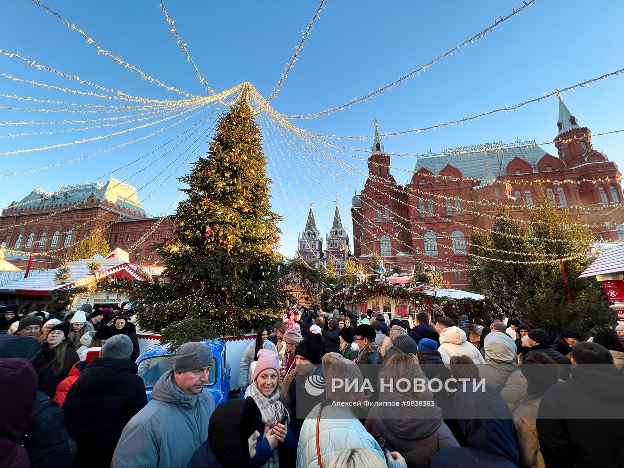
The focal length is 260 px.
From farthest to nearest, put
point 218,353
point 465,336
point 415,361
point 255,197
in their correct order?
point 255,197 > point 218,353 > point 465,336 > point 415,361

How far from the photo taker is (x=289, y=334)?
15.9ft

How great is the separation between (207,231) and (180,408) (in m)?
5.94

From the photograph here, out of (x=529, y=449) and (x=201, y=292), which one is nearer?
(x=529, y=449)

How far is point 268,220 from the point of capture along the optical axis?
9062 millimetres

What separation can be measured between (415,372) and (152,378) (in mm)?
4250

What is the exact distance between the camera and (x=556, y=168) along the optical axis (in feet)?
120

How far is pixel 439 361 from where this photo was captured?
3.54 meters

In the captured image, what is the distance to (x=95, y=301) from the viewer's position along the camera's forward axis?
49.0 feet

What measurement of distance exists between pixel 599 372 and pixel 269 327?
6.66m

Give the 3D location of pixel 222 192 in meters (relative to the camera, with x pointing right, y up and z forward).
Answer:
(-2.89, 1.34, 8.27)

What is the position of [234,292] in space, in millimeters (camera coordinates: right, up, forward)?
(-2318, -1752, 7617)

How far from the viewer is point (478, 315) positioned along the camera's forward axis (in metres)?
16.4

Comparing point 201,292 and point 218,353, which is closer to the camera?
point 218,353

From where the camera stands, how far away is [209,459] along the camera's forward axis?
1427mm

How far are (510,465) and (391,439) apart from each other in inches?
30.1

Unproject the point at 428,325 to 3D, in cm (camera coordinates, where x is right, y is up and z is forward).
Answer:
(241, -189, 528)

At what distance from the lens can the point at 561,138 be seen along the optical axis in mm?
35750

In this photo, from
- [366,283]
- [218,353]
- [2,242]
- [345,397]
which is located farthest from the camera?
[2,242]

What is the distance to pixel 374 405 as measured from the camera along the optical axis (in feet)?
7.19

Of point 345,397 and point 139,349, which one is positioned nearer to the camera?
point 345,397

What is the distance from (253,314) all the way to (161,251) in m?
3.22

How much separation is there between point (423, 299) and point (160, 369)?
41.9 feet
